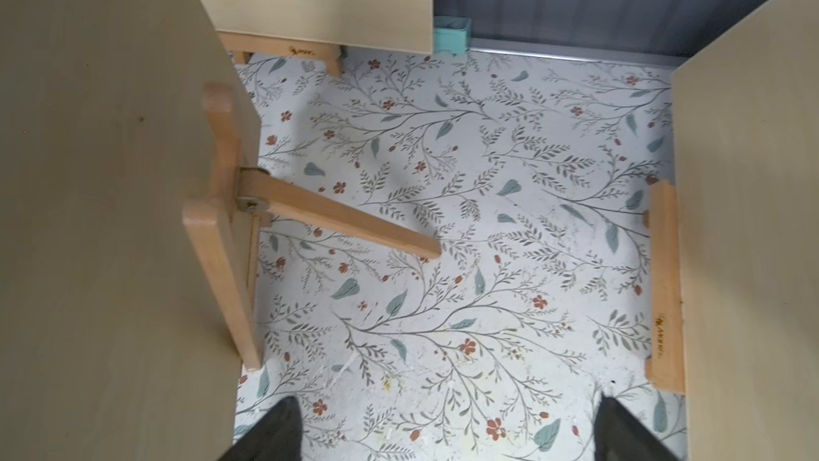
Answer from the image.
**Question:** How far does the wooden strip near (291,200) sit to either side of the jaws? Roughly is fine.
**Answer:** The side-to-side move that centers the gripper on the wooden strip near (291,200) is 11cm left.

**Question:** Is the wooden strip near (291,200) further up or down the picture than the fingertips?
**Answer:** The wooden strip near (291,200) is further up in the picture.

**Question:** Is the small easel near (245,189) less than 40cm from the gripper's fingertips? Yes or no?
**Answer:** yes

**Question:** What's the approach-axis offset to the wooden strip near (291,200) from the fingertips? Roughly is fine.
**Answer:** Projected onto the approach axis, the distance from the fingertips to the wooden strip near (291,200) comes to 16cm.

